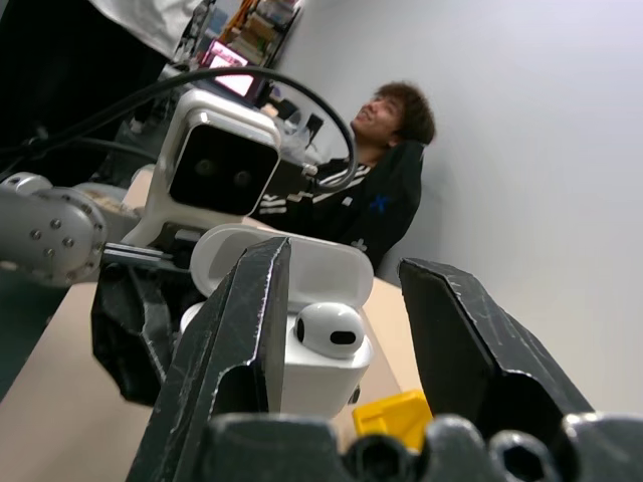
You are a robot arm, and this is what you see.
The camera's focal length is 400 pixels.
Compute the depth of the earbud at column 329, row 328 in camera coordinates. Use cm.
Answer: 10.7 cm.
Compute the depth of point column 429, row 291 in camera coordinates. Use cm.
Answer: 8.8 cm.
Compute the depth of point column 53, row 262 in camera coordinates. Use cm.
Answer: 23.4 cm.
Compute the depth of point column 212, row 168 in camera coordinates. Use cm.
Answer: 17.0 cm.
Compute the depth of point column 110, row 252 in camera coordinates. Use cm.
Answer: 14.3 cm.
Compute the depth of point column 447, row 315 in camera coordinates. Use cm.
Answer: 7.5 cm.
